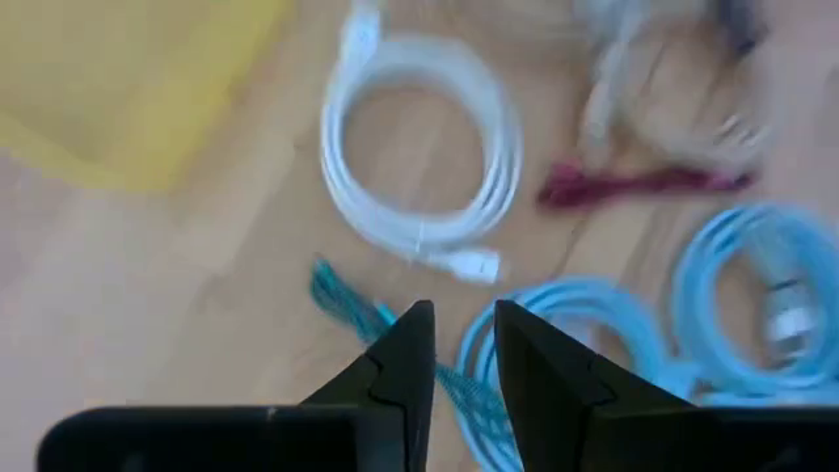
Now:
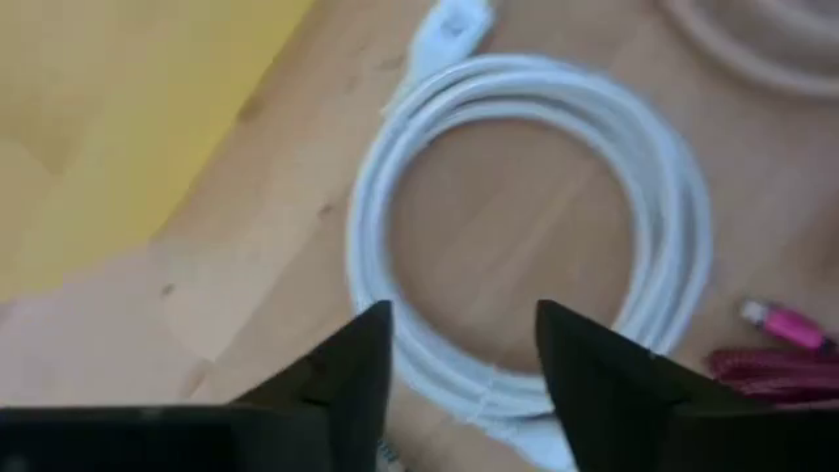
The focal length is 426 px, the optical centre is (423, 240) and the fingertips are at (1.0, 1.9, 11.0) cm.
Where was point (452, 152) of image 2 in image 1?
[371, 104]
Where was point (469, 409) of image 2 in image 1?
[414, 246]
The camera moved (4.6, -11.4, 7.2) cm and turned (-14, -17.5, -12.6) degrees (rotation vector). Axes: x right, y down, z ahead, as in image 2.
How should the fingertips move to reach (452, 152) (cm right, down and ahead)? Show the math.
In image 1: (371, 104)
Lens distortion: small
Without the rotation = (371, 104) rotated by (14, 17.5, 12.6) degrees = (552, -22)
Parallax in y = -22 - 152 = -174 px
Pixels from centre = -22 - 240 = -262 px
Depth = (focal length * move down - pixels from centre * move ahead) / parallax = (426 * (-11.4) - (-262) * 7.2) / (-174) = (-4856.4 - (-1886.4)) / (-174) = -2970 / (-174) = 17.1 cm
Right of the camera = (x - centre x) * depth / focal length = (452 - 423) * 17.1 / 426 = 1.2 cm
Down from the camera = (y - centre y) * depth / focal length = (152 - 240) * 17.1 / 426 = -3.5 cm
Offset = (right, down, depth) - fingertips = (1.2, -3.5, 17.1) - (1.0, 1.9, 11.0) = (0.2, -5.4, 6.1) cm
Between the fingers? no
